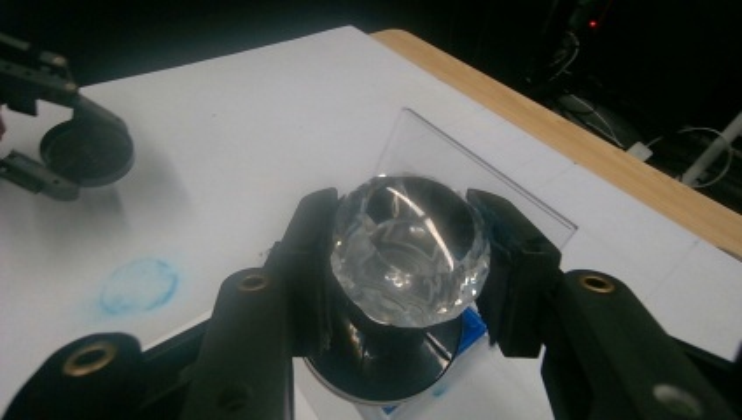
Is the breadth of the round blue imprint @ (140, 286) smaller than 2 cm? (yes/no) no
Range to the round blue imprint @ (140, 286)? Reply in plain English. 26.0 cm from the camera.
